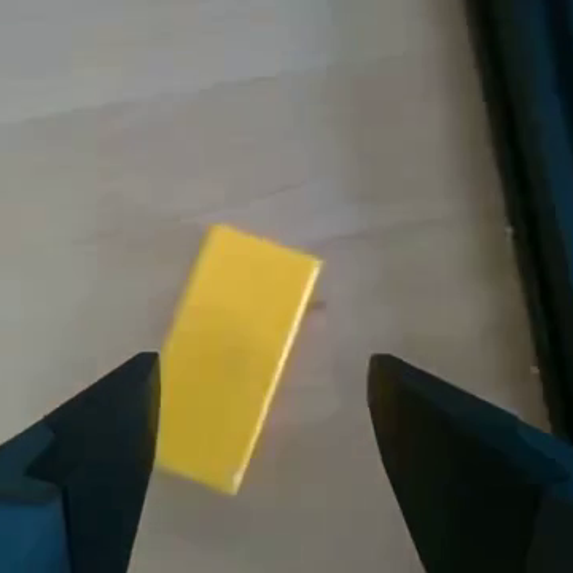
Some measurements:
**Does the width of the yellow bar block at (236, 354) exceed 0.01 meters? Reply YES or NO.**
YES

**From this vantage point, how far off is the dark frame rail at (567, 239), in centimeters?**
12.7

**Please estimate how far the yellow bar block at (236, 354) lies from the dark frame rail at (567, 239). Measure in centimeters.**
8.7

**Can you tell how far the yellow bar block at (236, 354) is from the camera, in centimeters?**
12.6

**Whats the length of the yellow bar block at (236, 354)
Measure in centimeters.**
6.1

